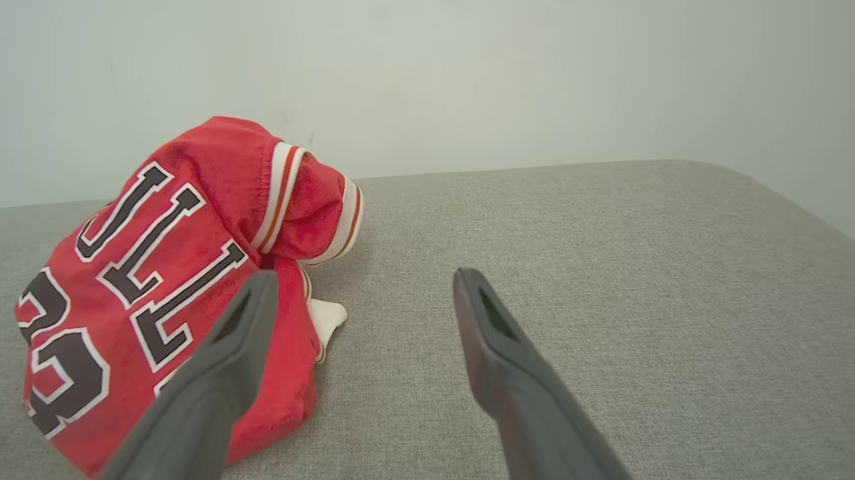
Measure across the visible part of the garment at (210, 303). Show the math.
Physical size: about 20.3 cm
Edges: (61, 453), (341, 173)
Size in the image = sqrt((341 - 61)^2 + (453 - 173)^2) = 396 px
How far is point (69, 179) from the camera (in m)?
0.710
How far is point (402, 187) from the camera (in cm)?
45.9
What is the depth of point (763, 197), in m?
0.408
